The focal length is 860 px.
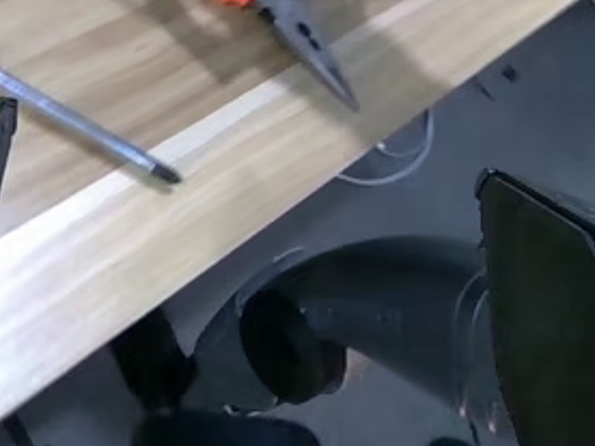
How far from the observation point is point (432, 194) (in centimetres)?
114.1

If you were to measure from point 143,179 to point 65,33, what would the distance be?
0.225ft

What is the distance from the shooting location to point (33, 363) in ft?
0.941

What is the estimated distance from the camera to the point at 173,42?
353mm

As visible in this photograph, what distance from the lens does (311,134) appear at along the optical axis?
0.368 metres

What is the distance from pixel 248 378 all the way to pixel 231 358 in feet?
0.098

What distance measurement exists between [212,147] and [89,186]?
55 mm

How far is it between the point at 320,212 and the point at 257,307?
1.048ft

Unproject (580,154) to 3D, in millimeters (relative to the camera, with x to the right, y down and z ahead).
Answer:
(410, -104, 1292)

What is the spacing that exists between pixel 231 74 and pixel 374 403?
0.726m

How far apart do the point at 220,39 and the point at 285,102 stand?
3.9cm

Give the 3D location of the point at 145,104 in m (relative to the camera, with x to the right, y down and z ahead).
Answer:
(-0.062, -0.048, 0.337)

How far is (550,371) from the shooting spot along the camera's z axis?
10.8 centimetres

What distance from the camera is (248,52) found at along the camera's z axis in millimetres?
368

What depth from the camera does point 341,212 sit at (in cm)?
107.4

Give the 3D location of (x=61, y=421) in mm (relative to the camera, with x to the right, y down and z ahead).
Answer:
(-233, 194, 839)

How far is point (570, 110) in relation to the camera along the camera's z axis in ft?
4.298

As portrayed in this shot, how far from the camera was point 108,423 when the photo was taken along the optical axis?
85.8 centimetres
